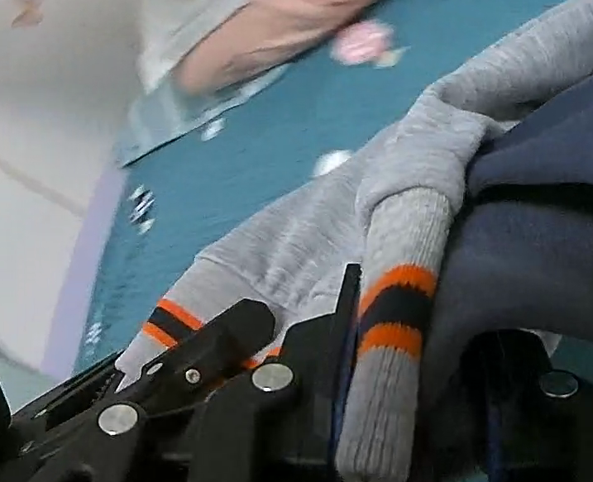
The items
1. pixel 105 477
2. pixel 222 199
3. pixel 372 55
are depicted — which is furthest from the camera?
pixel 222 199

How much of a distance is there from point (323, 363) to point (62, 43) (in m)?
1.083

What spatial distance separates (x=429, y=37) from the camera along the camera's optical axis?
0.458 meters

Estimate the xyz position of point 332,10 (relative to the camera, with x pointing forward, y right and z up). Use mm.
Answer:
(555, 36, 269)

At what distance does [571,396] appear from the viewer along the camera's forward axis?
0.070 metres

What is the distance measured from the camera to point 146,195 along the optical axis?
911 millimetres

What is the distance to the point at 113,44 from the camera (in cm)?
102.6

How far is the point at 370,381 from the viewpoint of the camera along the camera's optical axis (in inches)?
3.15

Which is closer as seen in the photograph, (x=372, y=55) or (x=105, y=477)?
(x=105, y=477)

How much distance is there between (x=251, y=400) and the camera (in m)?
0.079

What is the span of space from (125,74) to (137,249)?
429 mm

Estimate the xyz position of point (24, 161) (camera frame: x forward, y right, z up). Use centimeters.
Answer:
(87.6, -53.2, 12.7)

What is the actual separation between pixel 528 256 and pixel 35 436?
0.197m

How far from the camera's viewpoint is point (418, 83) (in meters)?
0.445

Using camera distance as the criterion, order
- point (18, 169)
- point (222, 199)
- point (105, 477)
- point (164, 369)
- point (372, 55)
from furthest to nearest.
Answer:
point (18, 169) → point (222, 199) → point (372, 55) → point (164, 369) → point (105, 477)

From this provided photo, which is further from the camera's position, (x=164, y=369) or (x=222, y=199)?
(x=222, y=199)

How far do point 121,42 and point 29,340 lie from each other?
65.4cm

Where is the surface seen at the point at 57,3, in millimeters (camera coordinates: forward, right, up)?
(939, -549, 477)

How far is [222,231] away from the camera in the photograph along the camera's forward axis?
63.9cm

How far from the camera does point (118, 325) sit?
2.587 feet

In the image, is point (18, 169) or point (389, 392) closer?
point (389, 392)

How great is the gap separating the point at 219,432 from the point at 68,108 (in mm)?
1030

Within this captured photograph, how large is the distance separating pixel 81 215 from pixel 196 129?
301 millimetres
